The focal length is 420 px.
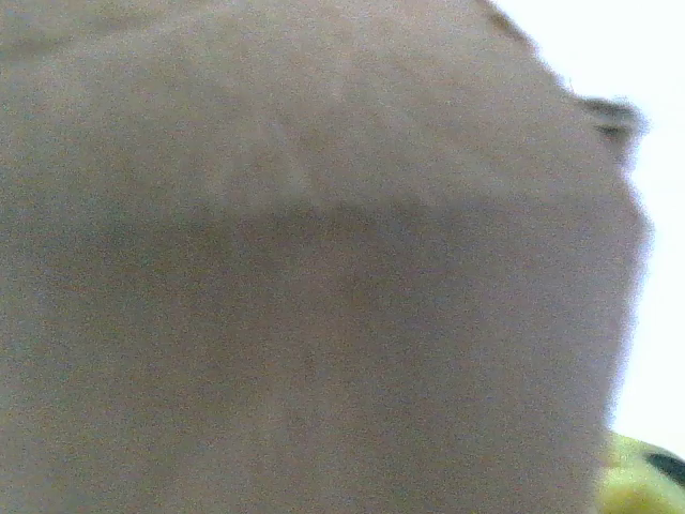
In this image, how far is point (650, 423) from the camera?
25.5cm

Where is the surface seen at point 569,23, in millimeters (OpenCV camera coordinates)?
(111, -113, 201)

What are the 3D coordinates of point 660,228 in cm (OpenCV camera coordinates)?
(17.8, -1.6, 23.1)

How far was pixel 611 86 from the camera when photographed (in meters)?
0.211

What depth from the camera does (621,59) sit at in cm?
20.9

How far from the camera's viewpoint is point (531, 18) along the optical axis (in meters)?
0.198

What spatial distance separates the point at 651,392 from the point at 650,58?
189 mm

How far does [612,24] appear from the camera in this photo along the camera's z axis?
0.205 m

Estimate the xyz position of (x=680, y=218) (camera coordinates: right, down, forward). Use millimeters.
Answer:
(189, -21, 232)

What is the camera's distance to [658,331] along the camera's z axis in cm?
24.3

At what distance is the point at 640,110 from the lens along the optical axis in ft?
0.706

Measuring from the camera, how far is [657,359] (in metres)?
0.247

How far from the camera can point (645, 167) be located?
0.730 ft
